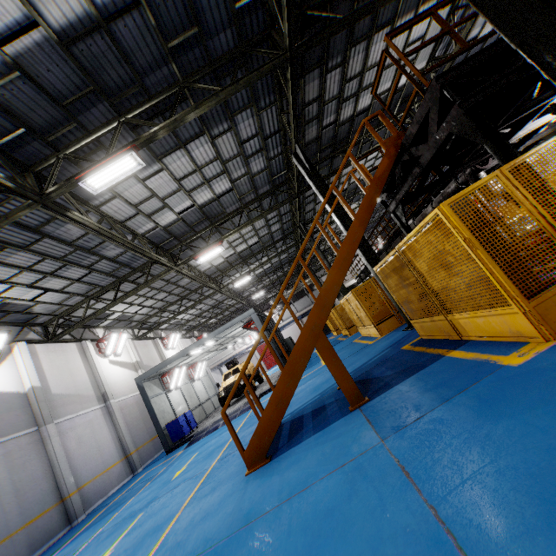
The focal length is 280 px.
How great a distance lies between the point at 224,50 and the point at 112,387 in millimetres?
17960

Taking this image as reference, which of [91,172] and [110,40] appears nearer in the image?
[110,40]

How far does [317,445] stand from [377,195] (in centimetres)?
509

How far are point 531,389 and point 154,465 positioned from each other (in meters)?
16.7

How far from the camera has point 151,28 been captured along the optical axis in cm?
627

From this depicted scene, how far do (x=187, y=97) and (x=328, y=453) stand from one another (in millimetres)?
9384

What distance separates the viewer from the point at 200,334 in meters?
36.1

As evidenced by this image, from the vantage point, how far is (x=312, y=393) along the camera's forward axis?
28.6 feet

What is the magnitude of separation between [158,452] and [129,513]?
37.0 feet

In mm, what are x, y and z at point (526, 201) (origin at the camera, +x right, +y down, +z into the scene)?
(3490, -1070, 3912)

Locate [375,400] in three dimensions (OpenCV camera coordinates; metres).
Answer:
(1.80, 2.25, 5.12)

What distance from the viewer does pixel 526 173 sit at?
13.9 ft

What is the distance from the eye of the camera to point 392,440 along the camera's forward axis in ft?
11.5

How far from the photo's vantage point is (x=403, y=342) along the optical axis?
26.9 feet

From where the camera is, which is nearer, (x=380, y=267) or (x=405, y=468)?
(x=405, y=468)

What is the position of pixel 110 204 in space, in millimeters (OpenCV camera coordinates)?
(-6081, -2670, 10109)

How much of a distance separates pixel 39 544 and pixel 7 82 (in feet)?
46.3

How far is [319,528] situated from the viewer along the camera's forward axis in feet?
8.96

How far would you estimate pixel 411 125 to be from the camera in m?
5.75

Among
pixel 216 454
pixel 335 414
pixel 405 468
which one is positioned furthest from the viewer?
pixel 216 454

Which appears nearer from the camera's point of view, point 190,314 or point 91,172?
point 91,172

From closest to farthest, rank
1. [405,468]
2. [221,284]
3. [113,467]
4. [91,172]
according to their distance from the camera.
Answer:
[405,468] < [91,172] < [113,467] < [221,284]

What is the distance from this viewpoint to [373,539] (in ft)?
7.37
